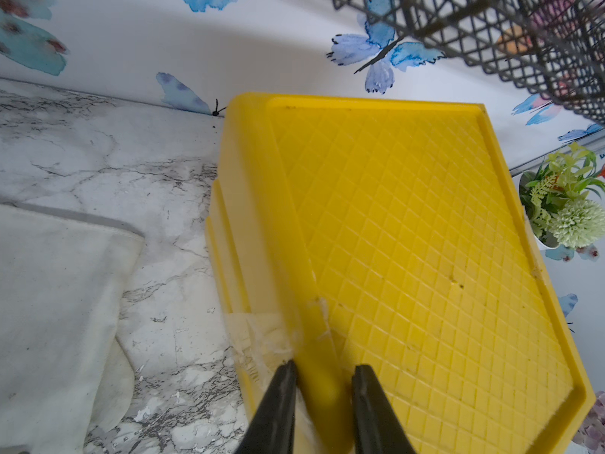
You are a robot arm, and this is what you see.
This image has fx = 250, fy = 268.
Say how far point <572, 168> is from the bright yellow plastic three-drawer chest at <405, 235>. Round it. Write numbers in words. forty-one centimetres
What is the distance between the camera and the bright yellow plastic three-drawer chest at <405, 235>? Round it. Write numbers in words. thirteen centimetres
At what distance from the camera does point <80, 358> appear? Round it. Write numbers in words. twenty-two centimetres
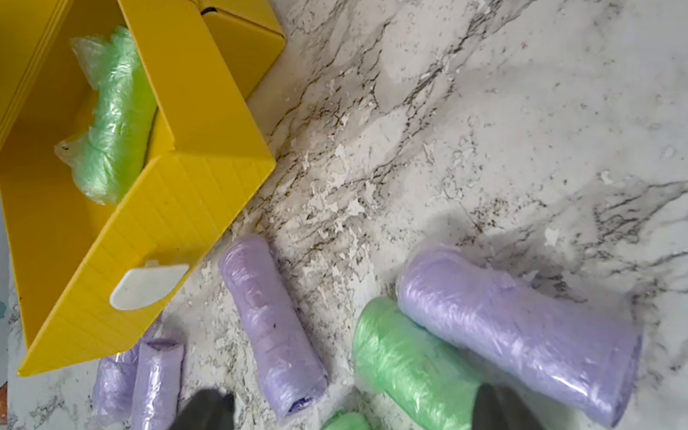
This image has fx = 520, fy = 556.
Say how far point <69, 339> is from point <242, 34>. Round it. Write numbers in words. twenty centimetres
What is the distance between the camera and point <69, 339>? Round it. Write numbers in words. thirty-one centimetres
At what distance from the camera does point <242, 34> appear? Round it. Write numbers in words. thirty-four centimetres
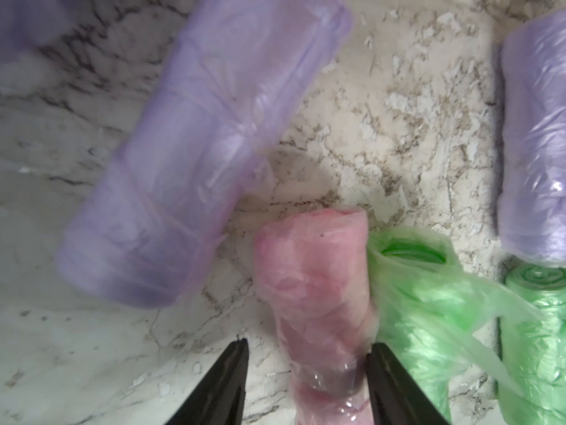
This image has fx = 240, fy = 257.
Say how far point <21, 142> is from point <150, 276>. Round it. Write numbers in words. six centimetres
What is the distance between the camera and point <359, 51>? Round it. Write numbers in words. ten centimetres
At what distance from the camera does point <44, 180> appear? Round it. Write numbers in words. eight centimetres
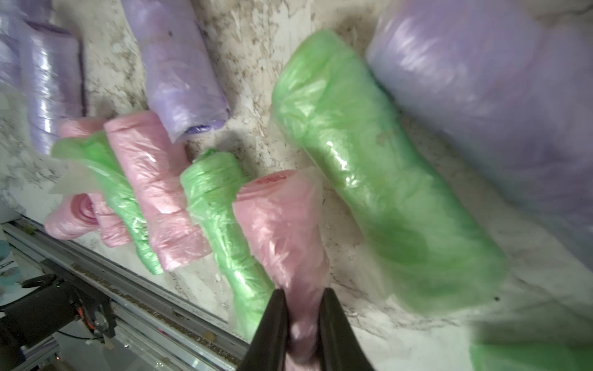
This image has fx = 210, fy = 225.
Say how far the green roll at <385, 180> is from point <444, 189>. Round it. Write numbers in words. two centimetres
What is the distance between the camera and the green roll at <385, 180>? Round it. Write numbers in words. eight centimetres
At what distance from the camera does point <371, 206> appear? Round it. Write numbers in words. eight centimetres
